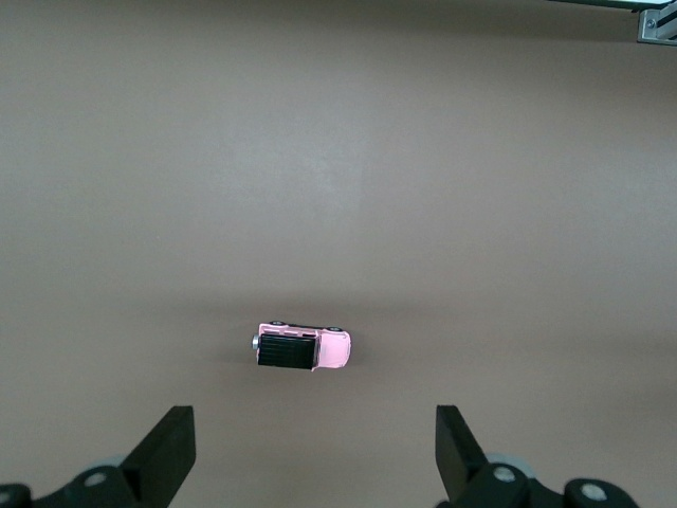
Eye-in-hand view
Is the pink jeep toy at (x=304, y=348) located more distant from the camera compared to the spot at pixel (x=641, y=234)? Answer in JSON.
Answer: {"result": false}
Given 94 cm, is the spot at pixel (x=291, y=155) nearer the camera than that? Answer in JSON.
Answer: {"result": true}
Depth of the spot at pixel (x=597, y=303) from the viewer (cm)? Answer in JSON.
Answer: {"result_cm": 61.6}
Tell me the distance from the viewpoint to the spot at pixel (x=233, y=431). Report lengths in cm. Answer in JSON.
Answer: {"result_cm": 58.6}
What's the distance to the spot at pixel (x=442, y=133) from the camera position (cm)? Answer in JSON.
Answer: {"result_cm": 57.7}
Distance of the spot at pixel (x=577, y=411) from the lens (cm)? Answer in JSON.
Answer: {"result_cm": 62.6}
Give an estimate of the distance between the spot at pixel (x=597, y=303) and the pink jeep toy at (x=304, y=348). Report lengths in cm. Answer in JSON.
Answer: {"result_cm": 44.6}
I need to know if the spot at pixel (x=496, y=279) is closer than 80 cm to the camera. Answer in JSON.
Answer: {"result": true}
